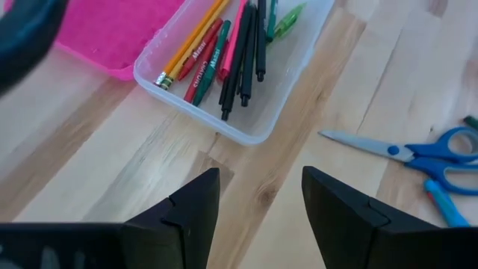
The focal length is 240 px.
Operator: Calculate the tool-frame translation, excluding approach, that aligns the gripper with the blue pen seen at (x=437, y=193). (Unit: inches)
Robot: 7.3 inches to the right and 3.1 inches down
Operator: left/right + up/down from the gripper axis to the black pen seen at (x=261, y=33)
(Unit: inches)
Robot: 0.5 inches to the right and 2.8 inches up
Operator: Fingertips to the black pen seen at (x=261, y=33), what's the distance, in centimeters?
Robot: about 19.8 centimeters
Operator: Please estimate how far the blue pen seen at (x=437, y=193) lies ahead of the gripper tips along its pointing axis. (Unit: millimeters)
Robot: about 109 millimeters
